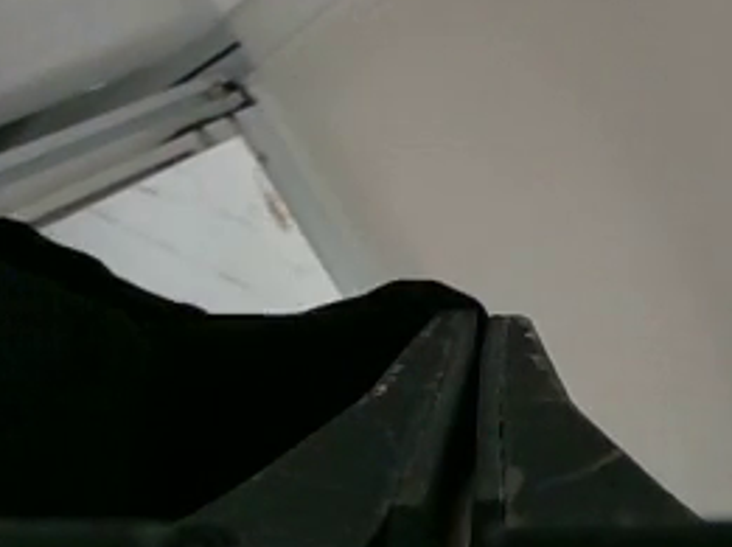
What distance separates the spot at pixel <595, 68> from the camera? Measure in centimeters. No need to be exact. Somewhere near 60 cm.
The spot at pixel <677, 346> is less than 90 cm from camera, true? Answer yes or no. Yes
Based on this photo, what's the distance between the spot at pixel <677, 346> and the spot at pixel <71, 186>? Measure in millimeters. They're about 375 mm apart.
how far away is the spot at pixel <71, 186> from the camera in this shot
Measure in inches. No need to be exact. The depth is 27 in.
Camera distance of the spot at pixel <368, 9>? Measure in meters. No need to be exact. It's about 0.69 m away.
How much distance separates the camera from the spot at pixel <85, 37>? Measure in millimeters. Maybe 631 mm.
